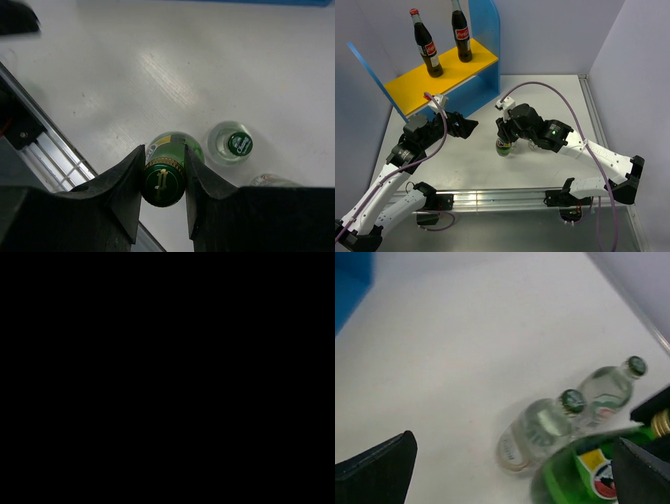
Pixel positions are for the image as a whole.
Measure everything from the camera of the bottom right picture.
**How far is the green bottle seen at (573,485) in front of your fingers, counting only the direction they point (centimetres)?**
around 5.3 centimetres

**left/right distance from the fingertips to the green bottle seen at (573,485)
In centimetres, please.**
4.6 centimetres right

